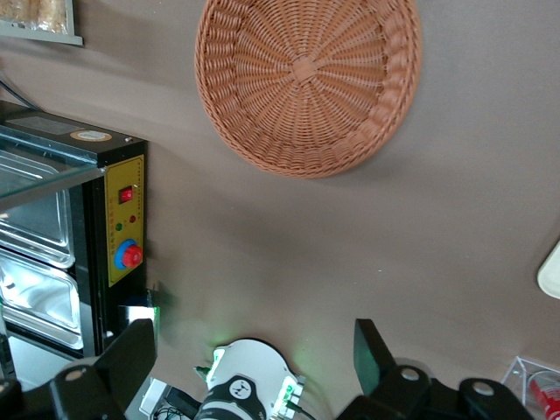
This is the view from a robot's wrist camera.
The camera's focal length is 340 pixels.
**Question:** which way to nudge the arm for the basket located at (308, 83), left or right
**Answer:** Right.

